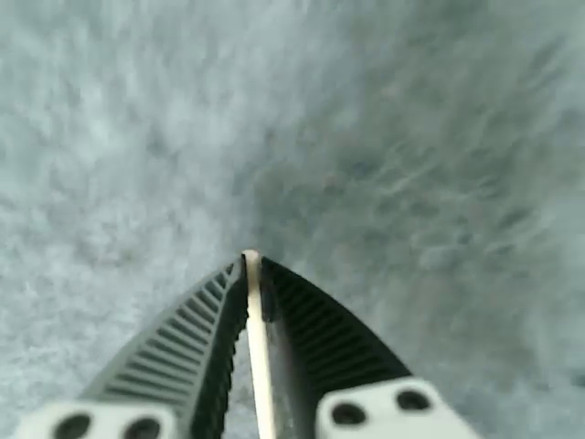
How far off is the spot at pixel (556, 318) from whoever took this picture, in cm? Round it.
Looks like 13 centimetres.

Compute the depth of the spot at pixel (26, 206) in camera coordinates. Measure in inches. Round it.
5 inches.

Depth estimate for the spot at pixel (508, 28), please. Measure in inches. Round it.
That's 4 inches.

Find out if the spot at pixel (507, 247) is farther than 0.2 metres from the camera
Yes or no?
No.

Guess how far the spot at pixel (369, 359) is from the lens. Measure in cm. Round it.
9 centimetres from the camera.

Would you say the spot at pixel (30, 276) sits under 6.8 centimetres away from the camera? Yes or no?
No.

